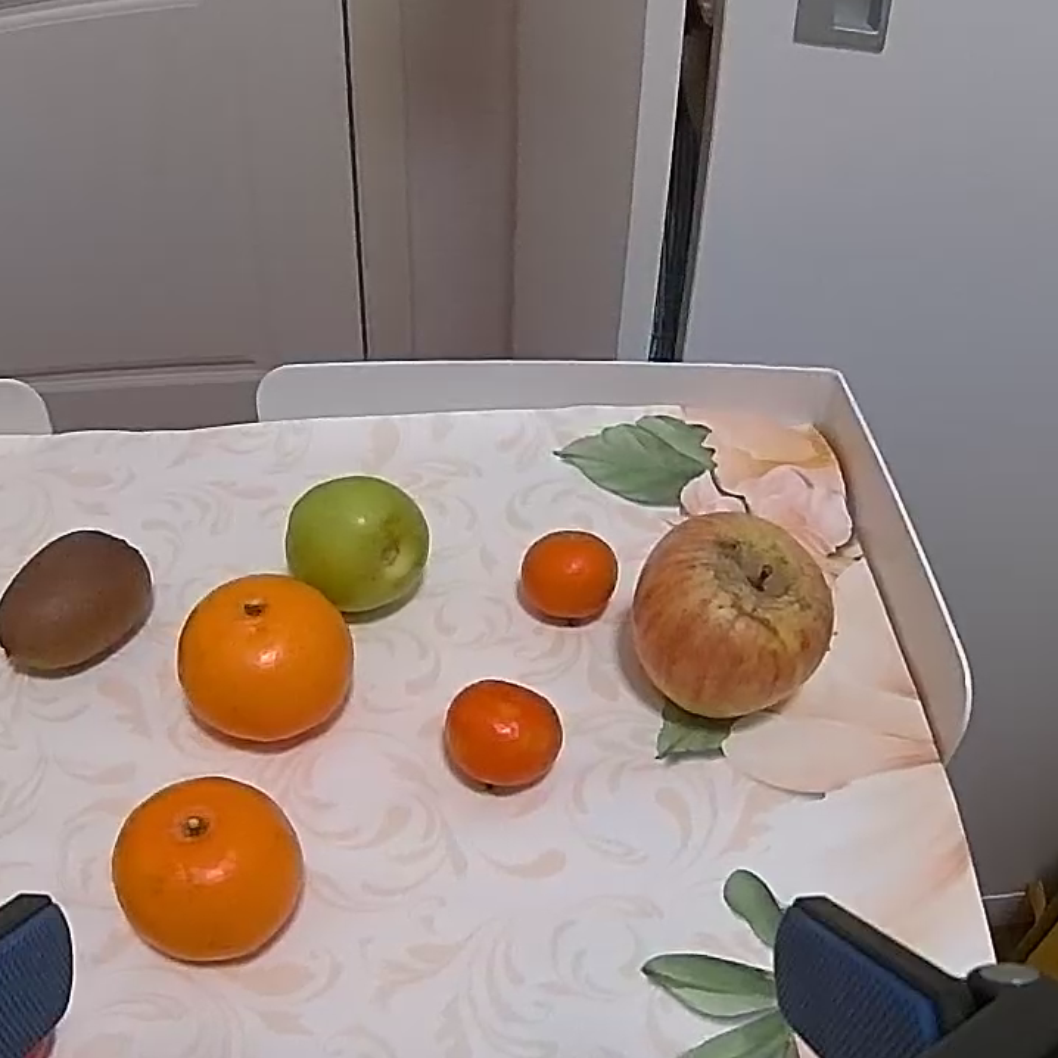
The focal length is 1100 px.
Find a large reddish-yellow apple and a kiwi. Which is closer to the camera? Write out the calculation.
Large reddish-yellow apple: pixel (733, 609), depth ≈ 34.9 cm
Kiwi: pixel (86, 588), depth ≈ 40.1 cm
Compare the depths: 34.9 < 40.1
Answer: large reddish-yellow apple
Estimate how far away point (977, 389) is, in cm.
56.7
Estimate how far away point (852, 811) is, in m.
0.36
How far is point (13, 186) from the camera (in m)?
1.26
